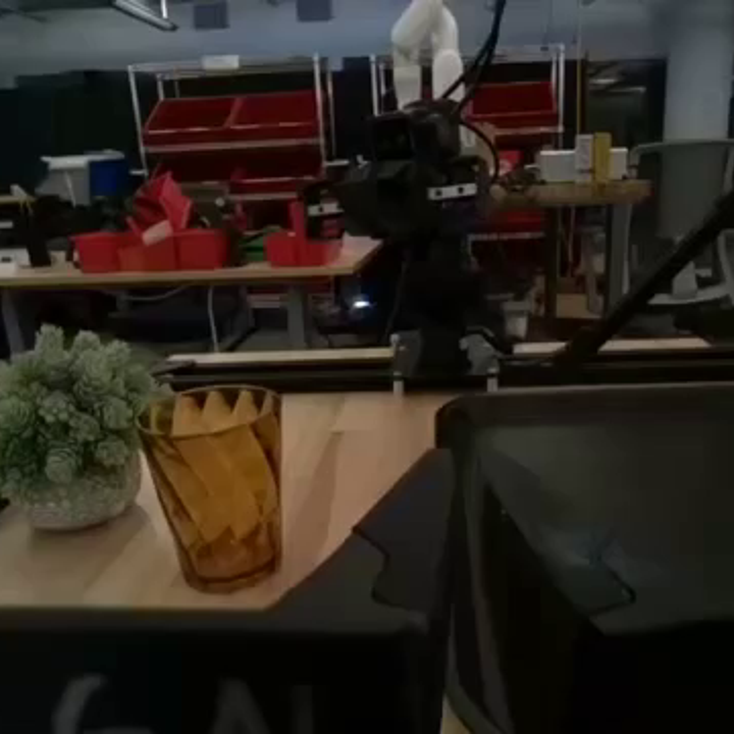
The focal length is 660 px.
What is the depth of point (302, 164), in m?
3.632
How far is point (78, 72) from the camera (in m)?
4.602
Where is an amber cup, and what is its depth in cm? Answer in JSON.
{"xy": [231, 522], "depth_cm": 41.3}
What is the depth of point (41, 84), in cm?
454.9
